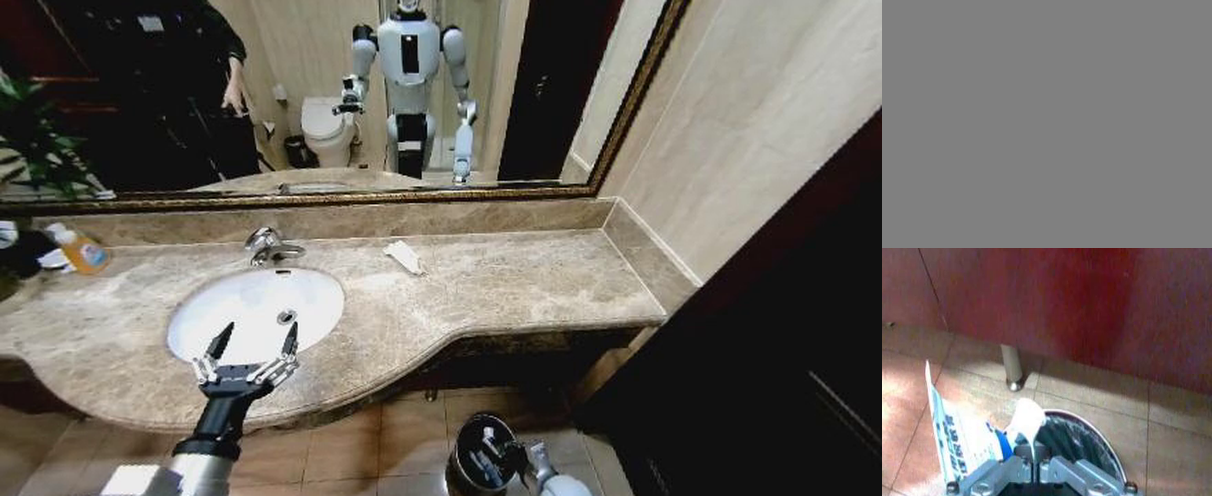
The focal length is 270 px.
Along the camera's viewing axis, the surface at (1206, 455) is 679 millimeters out.
From the lens, the surface at (996, 300) is about 507 millimeters away.
Straight-line distance, the surface at (1030, 275) to the surface at (886, 303): 390 millimeters.
Ranking the surface at (1201, 308) and the surface at (1059, 325) by depth, the farther comes out as the surface at (1059, 325).
The surface at (1201, 308) and the surface at (1206, 455) sit about 375 millimeters from each other.
The depth offset of the surface at (886, 303) relative to the surface at (1030, 275) is 150 millimeters.
The distance from the surface at (1059, 325) to the surface at (1179, 289) is 202 millimeters.
The distance from the camera to the surface at (1179, 289) comes out to 402 millimeters.
